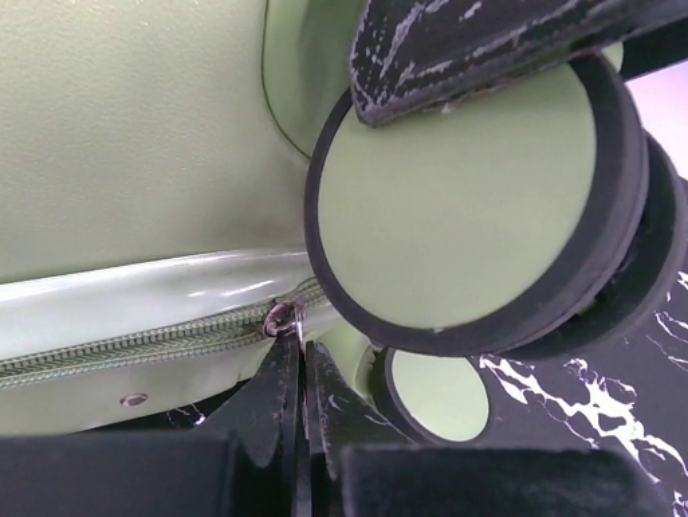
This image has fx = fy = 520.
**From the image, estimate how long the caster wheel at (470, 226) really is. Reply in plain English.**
Judging from the image, the caster wheel at (470, 226) is about 0.058 meters long.

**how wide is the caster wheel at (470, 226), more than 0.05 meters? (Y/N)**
N

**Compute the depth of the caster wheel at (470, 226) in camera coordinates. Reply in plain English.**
Looking through the camera, the caster wheel at (470, 226) is about 0.078 meters away.

